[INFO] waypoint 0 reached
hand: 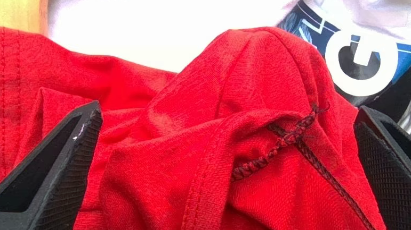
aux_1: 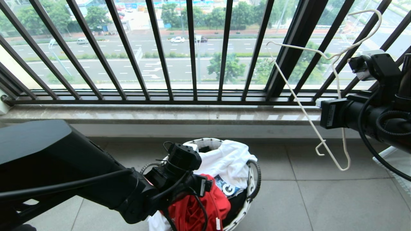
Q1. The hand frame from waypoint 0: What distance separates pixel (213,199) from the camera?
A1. It's 11.5 cm away.

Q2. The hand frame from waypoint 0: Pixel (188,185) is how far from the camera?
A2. Somewhere near 12.0 cm.

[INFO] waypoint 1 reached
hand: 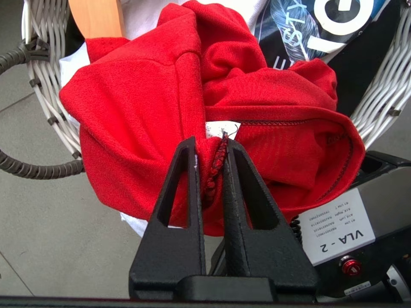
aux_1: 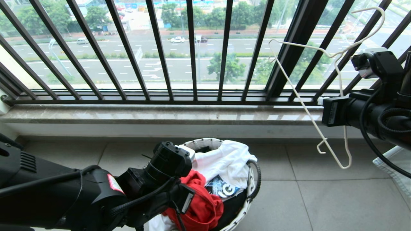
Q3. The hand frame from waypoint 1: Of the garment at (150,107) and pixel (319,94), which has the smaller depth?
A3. The garment at (150,107) is closer to the camera.

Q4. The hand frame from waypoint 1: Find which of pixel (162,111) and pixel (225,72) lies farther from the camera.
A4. Pixel (225,72) is the more distant one.

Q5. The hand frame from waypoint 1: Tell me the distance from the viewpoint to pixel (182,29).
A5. Roughly 17.4 cm from the viewpoint.

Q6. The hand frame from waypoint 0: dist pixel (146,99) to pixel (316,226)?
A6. Close to 10.7 cm.

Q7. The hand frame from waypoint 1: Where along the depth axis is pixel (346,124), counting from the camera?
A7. 18.4 cm.

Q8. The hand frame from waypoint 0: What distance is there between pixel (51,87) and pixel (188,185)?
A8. Approximately 9.8 cm.

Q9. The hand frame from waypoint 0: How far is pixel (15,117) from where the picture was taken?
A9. The camera is 17.0 cm from pixel (15,117).

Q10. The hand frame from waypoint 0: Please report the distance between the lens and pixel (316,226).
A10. Approximately 12.7 cm.

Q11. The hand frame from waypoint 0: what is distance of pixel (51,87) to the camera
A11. Roughly 17.5 cm.

